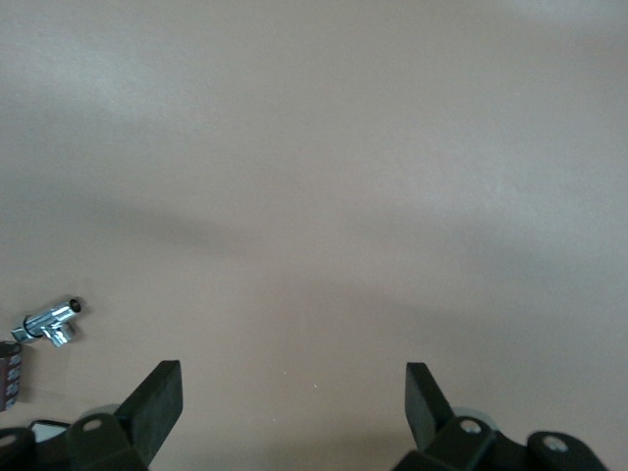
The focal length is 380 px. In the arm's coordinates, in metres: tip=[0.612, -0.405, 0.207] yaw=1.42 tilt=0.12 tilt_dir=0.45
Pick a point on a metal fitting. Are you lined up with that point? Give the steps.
Metal fitting: at (51, 324)
Where the gripper would land: (292, 264)
Error right in the picture ≈ -0.227 m
Error up in the picture ≈ -0.046 m
Picture right, in the arm's axes = (cos(yaw), sin(yaw)) = (cos(1.42), sin(1.42)) = (0.150, 0.989)
Picture up, in the arm's axes = (-sin(yaw), cos(yaw)) = (-0.989, 0.150)
Move = error right × picture right + error up × picture up = -0.227 × (0.150, 0.989) + (-0.046) × (-0.989, 0.150) = (0.011, -0.231) m
Target = tip + move = (0.612, -0.405) + (0.011, -0.231) = (0.623, -0.636) m
Length of the move = √(0.011² + (-0.231)²) = 0.231 m
Lined up (within 0.02 m)? 0.231 ≥ 0.02, so no
